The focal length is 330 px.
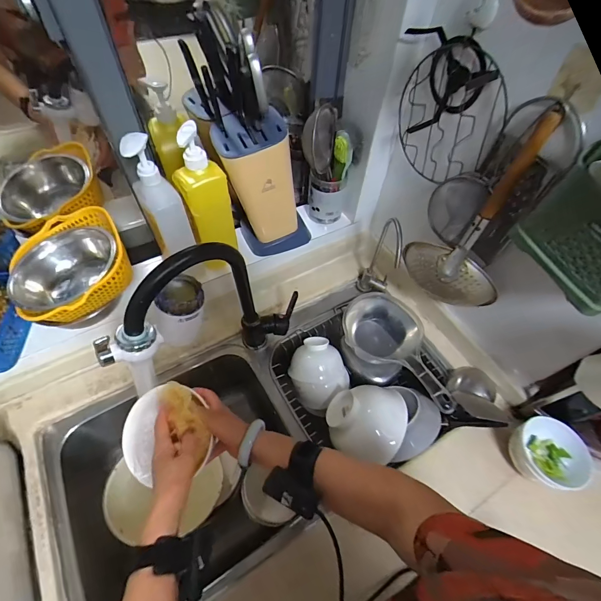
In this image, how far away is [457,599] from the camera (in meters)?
0.241

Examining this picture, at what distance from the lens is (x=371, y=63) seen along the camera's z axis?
1.801 ft

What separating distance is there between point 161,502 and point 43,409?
37.3cm

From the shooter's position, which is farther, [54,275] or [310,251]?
[310,251]

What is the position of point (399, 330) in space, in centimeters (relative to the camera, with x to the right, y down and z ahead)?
(21.6, 6.6, 72.7)

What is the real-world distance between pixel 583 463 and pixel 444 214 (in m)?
0.503

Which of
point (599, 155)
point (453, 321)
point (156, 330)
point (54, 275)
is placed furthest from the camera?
point (453, 321)

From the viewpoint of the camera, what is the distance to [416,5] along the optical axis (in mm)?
470

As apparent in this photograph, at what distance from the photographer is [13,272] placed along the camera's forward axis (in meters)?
0.548

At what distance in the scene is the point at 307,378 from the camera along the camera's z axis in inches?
28.15

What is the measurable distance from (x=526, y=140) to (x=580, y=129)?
2.26 inches

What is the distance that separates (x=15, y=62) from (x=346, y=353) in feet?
4.299

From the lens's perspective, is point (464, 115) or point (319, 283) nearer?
point (464, 115)

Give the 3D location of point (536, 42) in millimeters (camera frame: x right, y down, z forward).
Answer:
(289, -316, 409)

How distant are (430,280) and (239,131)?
0.418 metres

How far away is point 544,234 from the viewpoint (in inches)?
16.76

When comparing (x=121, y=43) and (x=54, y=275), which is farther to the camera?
(x=121, y=43)

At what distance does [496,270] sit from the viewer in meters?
0.605

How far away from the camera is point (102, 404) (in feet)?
2.293

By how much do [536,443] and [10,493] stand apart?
2.880 ft

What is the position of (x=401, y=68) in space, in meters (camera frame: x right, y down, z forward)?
(0.158, -0.366, 0.525)

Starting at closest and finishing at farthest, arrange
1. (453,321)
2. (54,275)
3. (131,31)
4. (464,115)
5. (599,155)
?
1. (599,155)
2. (464,115)
3. (54,275)
4. (453,321)
5. (131,31)

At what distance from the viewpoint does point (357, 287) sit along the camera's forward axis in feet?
2.698
